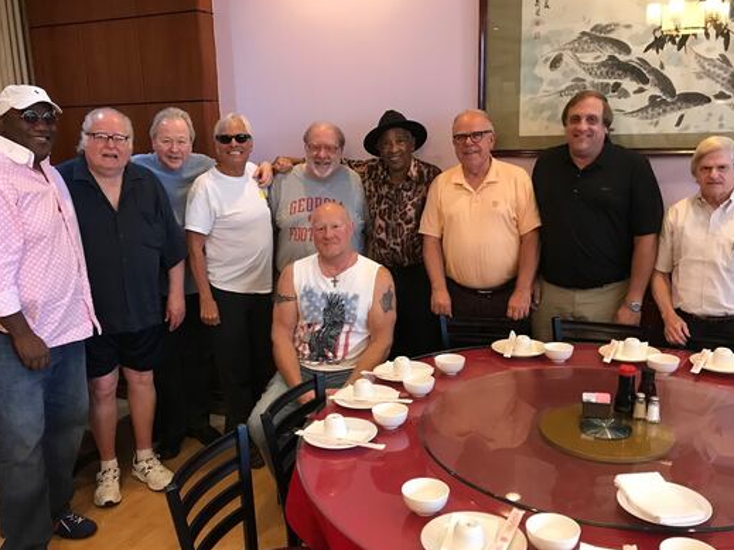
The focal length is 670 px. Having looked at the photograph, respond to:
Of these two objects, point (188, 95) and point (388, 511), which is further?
point (188, 95)

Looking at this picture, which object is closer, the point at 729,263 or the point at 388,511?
the point at 388,511

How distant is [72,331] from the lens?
2381 mm

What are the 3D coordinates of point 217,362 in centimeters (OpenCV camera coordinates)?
(-72, 42, 323)

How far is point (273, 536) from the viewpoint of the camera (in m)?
2.65

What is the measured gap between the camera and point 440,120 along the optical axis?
3.46 m

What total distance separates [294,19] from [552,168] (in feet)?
5.60

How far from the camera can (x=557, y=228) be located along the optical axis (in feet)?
9.40

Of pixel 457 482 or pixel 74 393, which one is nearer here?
pixel 457 482

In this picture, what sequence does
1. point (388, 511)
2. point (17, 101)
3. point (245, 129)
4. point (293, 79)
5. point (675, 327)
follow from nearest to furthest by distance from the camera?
1. point (388, 511)
2. point (17, 101)
3. point (675, 327)
4. point (245, 129)
5. point (293, 79)

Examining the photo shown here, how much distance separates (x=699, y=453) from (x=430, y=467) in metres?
0.64

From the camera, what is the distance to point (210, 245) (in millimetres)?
3112

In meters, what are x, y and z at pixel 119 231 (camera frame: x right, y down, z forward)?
(-0.98, -0.17, 2.66)

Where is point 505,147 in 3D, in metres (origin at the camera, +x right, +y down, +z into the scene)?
(0.68, -0.63, 3.34)

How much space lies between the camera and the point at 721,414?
1795mm

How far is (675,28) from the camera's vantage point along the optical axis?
2.93 meters

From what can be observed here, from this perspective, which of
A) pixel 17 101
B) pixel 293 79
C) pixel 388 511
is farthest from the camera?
pixel 293 79

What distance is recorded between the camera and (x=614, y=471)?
4.97 ft

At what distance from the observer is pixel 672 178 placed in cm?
308

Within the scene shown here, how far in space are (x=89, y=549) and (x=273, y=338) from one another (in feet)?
3.55

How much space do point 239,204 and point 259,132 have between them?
38.3 inches

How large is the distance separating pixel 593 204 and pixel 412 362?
3.77 ft

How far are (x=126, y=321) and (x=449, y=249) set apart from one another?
1.41 metres
